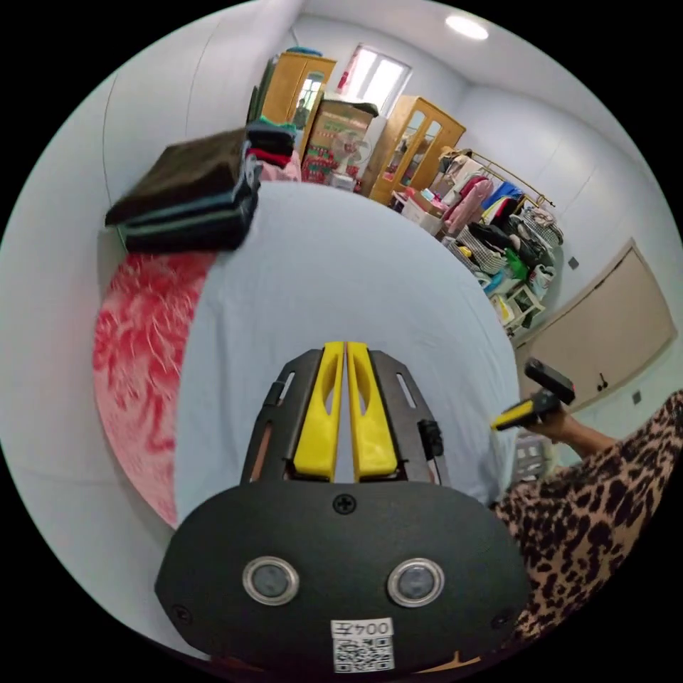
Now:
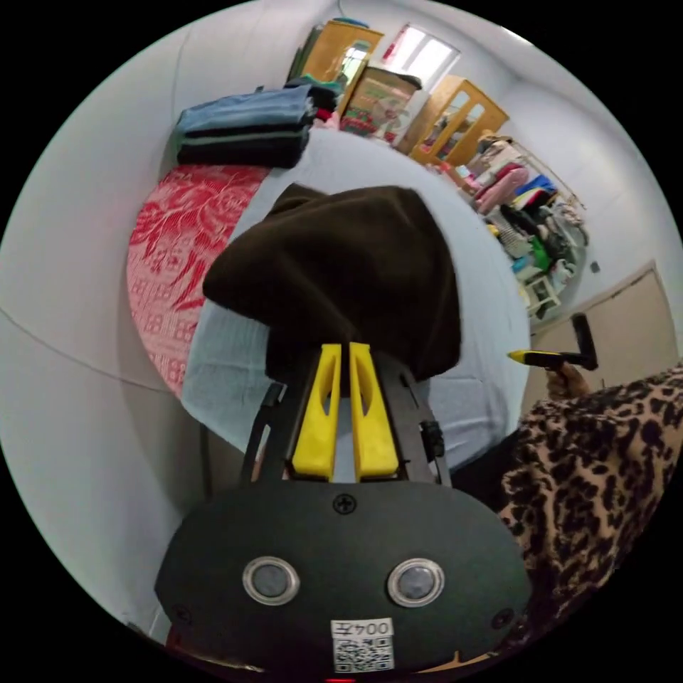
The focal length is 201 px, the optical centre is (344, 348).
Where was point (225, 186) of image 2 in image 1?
[171, 288]
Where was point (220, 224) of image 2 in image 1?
[169, 345]
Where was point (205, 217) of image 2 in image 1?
[155, 336]
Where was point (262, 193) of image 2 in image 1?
[208, 295]
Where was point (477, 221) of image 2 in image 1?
[445, 251]
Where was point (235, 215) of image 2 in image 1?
[183, 332]
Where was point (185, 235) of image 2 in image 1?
[139, 362]
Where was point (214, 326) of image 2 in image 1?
[185, 463]
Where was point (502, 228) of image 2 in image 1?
[474, 247]
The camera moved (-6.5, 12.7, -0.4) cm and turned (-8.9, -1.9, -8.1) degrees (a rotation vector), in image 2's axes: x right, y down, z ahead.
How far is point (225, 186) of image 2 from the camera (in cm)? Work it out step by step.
Same point in image 1: (171, 288)
Lens distortion: too large to triangulate
Depth by eye: about 28.9 cm
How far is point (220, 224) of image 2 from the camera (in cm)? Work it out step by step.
Same point in image 1: (169, 345)
Lens distortion: too large to triangulate
Depth by eye: about 27.1 cm
